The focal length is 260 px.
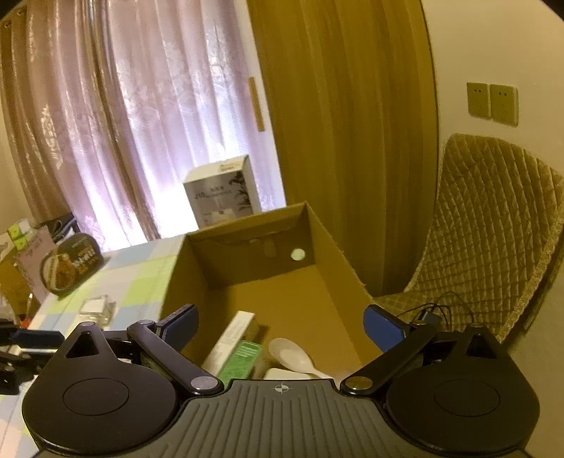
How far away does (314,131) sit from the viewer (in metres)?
0.625

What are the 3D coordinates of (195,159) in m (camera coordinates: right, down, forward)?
(-0.490, -0.484, 1.414)

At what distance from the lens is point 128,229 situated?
1.510 m

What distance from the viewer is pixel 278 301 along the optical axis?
17.20 inches

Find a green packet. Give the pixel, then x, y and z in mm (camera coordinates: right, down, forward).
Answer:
(243, 359), at (-42, 132, 279)

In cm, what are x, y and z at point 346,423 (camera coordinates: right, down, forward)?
(1.4, 3.7, 4.4)

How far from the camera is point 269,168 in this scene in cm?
142.1

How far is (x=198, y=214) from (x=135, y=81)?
121.1cm

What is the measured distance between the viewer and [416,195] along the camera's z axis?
755mm

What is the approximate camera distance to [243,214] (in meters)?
0.557

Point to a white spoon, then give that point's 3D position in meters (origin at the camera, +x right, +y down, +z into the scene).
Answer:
(291, 354), at (0.014, 0.145, 0.324)

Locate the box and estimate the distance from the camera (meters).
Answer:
(197, 275), 0.434 meters

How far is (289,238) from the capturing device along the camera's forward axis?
45.8cm

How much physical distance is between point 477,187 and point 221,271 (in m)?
0.608

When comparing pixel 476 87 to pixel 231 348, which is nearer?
pixel 231 348

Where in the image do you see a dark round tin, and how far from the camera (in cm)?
(69, 264), 56.1 cm

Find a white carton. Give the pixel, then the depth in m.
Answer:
(234,338), 0.329 m

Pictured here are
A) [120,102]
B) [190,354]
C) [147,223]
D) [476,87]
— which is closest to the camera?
[190,354]

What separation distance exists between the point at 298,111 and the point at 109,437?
2.219 feet

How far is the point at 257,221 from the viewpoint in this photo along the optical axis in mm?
430

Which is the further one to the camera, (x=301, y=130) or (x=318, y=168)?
(x=318, y=168)

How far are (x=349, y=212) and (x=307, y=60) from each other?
0.443m
